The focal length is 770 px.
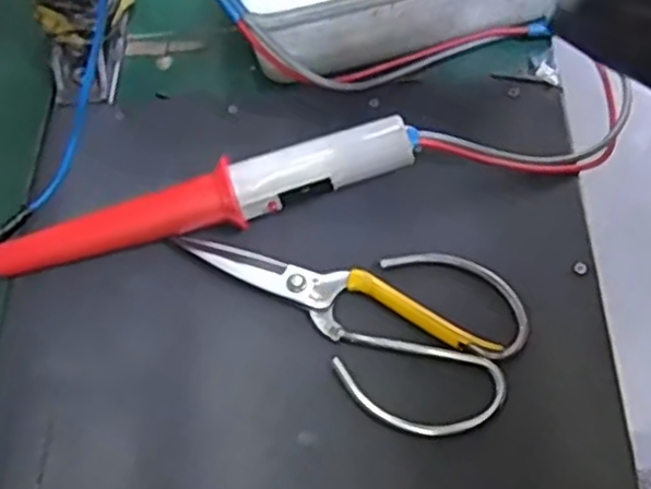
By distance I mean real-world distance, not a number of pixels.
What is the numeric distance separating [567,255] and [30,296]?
1.025ft

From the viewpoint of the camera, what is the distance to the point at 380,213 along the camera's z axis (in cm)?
45.0

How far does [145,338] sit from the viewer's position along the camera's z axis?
0.424 m

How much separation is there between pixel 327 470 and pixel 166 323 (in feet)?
0.400

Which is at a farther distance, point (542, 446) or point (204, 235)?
point (204, 235)

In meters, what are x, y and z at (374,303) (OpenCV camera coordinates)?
(0.027, 0.033, 0.428)

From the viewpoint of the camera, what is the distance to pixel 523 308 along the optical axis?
0.420m

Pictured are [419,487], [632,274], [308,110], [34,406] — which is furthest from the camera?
[632,274]

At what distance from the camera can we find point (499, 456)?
1.248ft

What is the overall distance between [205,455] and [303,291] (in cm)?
10.4

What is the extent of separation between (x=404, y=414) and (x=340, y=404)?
0.110 feet

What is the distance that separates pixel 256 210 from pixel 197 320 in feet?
0.242

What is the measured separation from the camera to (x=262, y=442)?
390 mm

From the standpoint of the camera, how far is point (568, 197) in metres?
0.460

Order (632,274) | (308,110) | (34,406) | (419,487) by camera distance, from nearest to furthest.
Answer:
(419,487) → (34,406) → (308,110) → (632,274)

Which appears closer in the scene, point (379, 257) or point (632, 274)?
point (379, 257)

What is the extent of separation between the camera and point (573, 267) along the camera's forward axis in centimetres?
43.3

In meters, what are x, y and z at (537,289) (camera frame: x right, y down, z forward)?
(0.117, 0.025, 0.426)

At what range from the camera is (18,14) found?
0.568 metres

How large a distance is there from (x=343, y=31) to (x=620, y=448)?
0.293m

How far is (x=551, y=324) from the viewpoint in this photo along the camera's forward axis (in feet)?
1.361

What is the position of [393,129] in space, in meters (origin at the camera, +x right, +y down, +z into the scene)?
(0.039, -0.066, 0.446)
